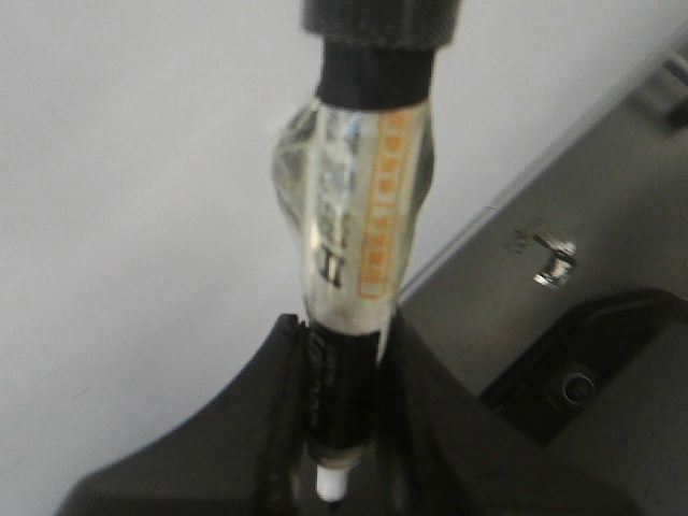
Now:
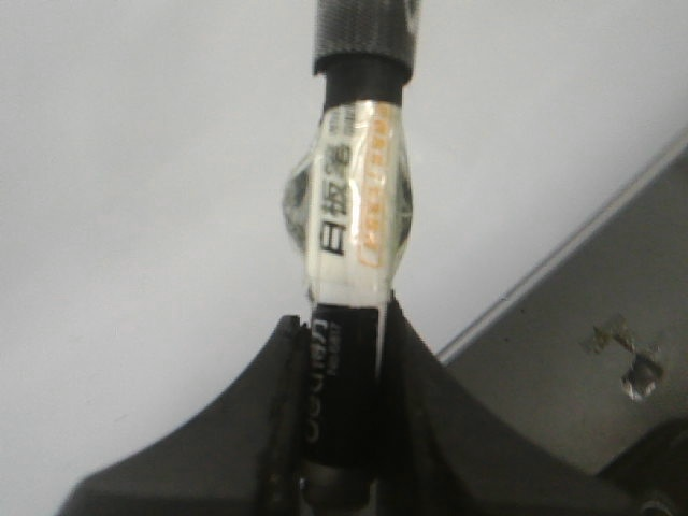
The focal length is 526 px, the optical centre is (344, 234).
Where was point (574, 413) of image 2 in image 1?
[499, 308]
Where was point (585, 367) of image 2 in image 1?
[507, 265]
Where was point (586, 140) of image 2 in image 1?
[581, 26]
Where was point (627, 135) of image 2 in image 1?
[615, 23]
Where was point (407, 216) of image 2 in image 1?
moved
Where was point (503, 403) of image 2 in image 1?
[435, 306]
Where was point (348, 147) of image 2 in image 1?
moved
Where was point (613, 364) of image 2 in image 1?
[532, 260]
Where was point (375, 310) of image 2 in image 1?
moved
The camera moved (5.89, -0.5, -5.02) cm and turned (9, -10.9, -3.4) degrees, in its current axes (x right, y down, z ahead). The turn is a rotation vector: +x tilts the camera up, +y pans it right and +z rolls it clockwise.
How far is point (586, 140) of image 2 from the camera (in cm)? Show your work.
Match in image 1: (581, 26)
Lens distortion: small
With the camera's turn undone = (581, 26) rotated by (-9, 10.9, 3.4) degrees = (709, 117)
Disparity in x = 709 - 586 = 123 px
Pixels from centre = 709 - 344 = 365 px
Depth = (focal length * move right - pixels from centre * move ahead) / disparity = (526 * 5.89 - 365 * (-5.02)) / 123 = (3098.14 - (-1832.3)) / 123 = 4930.44 / 123 = 40.1 cm
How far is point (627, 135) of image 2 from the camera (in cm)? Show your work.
Match in image 1: (615, 23)
Lens distortion: small
With the camera's turn undone = (615, 23) rotated by (-9, 10.9, 3.4) degrees = (750, 114)
Disparity in x = 750 - 627 = 123 px
Pixels from centre = 750 - 344 = 406 px
Depth = (focal length * move right - pixels from centre * move ahead) / disparity = (526 * 5.89 - 406 * (-5.02)) / 123 = (3098.14 - (-2038.12)) / 123 = 5136.26 / 123 = 41.8 cm
